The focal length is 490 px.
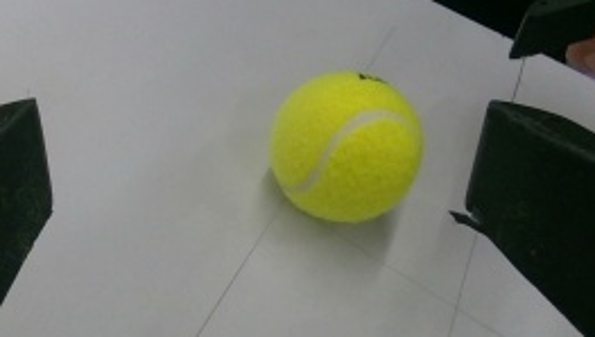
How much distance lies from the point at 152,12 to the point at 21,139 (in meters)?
0.234

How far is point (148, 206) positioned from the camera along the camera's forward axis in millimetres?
211

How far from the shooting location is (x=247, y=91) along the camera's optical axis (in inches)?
10.91

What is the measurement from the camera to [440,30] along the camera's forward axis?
0.385m

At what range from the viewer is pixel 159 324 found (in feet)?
0.600

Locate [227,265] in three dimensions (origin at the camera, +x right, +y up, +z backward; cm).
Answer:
(-3.1, -4.2, -20.8)

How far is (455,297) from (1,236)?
0.210 meters

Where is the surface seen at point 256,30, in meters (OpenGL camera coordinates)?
(-0.027, 0.088, -0.314)

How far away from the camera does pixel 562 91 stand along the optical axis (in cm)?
38.0

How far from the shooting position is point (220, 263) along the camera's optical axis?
20.7cm

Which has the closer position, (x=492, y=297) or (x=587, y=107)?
(x=492, y=297)

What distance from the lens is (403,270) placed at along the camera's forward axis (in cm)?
23.9

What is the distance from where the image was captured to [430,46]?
36.7cm

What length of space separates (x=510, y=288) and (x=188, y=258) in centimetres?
15.7

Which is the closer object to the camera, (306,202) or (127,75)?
(306,202)

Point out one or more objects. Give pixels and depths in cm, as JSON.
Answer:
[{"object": "ball", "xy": [349, 148], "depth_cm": 19.5}]

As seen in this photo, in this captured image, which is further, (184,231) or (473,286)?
(473,286)

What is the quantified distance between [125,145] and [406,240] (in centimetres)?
14.4
